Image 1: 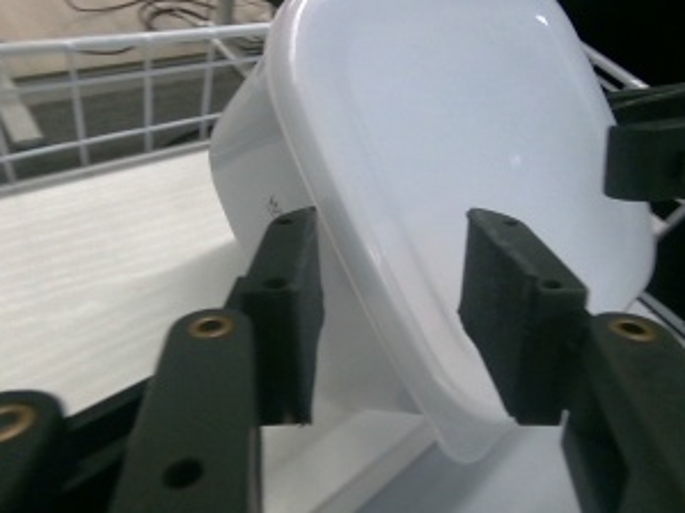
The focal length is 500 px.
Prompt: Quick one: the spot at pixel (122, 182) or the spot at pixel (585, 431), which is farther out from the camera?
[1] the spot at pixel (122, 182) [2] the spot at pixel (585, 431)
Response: [1] the spot at pixel (122, 182)

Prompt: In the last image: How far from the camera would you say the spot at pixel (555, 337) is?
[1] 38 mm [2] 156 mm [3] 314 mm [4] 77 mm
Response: [4] 77 mm

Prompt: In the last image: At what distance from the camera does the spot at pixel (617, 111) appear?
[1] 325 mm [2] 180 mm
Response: [2] 180 mm

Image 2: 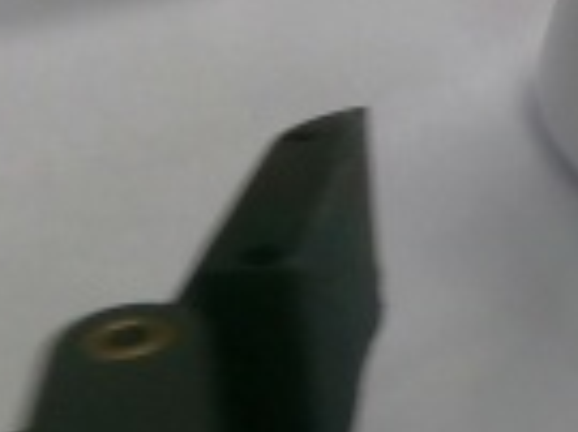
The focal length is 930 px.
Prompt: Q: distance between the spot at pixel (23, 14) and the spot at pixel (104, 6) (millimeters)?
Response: 14 mm

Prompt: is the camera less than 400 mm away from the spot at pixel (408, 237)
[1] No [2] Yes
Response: [2] Yes

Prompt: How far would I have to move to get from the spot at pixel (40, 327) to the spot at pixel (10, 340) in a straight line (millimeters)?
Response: 4 mm

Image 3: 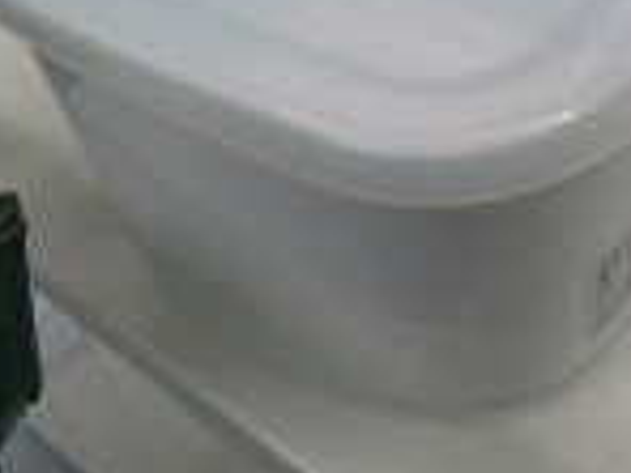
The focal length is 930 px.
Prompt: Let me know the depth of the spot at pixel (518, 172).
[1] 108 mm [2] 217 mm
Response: [1] 108 mm

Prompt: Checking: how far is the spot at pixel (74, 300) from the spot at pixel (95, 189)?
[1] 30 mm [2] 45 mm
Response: [1] 30 mm

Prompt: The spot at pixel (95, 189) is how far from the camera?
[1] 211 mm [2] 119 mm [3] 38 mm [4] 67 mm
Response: [1] 211 mm

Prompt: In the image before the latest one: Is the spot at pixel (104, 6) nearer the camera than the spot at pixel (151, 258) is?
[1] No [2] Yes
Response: [1] No

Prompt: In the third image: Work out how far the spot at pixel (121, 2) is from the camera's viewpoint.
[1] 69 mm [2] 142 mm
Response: [2] 142 mm

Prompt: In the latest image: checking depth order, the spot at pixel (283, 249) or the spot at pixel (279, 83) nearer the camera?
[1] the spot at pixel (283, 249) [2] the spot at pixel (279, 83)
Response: [2] the spot at pixel (279, 83)

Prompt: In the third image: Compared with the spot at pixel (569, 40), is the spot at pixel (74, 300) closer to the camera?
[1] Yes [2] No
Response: [2] No

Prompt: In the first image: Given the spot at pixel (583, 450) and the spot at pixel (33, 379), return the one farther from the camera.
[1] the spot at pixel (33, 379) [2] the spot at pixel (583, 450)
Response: [1] the spot at pixel (33, 379)

